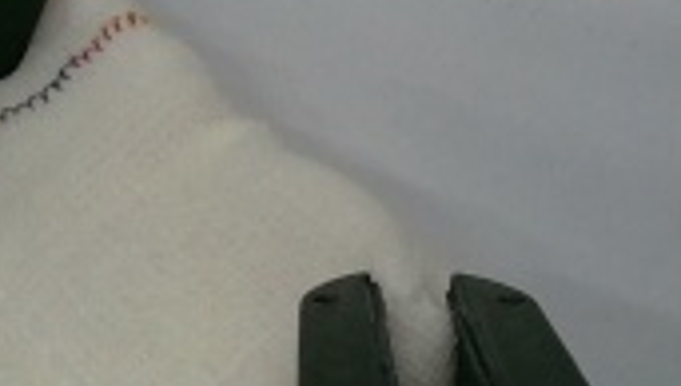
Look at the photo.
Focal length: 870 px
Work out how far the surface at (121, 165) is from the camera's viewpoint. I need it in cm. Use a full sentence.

Relative to the camera, the surface at (121, 165) sits at a depth of 13.1 cm.

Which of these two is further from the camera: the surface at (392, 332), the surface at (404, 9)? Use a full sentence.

Comparing how far the surface at (392, 332) and the surface at (404, 9) are from the camera, the farther is the surface at (404, 9).

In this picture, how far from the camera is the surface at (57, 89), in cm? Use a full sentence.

Seen from the camera, the surface at (57, 89) lies at a depth of 14.6 cm.

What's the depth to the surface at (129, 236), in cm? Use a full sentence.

From the look of it, the surface at (129, 236) is 12.0 cm from the camera.

